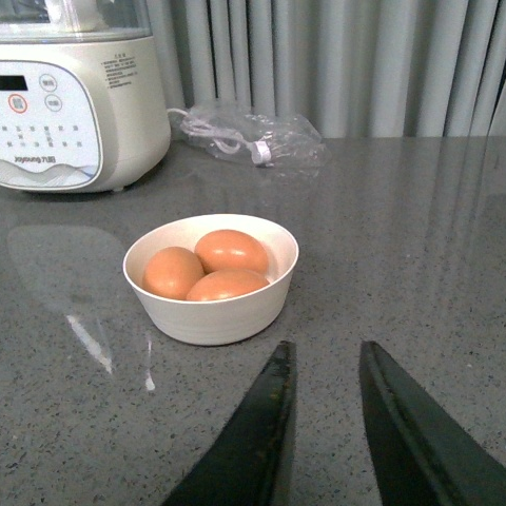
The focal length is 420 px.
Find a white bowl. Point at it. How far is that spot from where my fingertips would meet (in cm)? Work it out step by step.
Where the fingertips would meet: pixel (317, 352), depth: about 10.0 cm
White bowl: pixel (216, 322), depth: about 25.4 cm
Forward = object depth - fingertip depth = 25.4 - 10.0 = 15.4 cm
Right of the fingertips: about -4.9 cm
Down from the fingertips: about 1.6 cm
Straight-line distance = sqrt(forward^2 + right^2 + down^2) = sqrt(15.4^2 + (-4.9)^2 + 1.6^2) = 16.2 cm
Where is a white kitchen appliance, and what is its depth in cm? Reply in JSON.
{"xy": [55, 84], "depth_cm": 40.7}
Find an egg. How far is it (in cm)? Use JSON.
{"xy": [172, 273], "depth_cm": 28.0}
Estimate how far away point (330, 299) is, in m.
0.32
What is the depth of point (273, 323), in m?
0.30
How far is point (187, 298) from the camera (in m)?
0.27
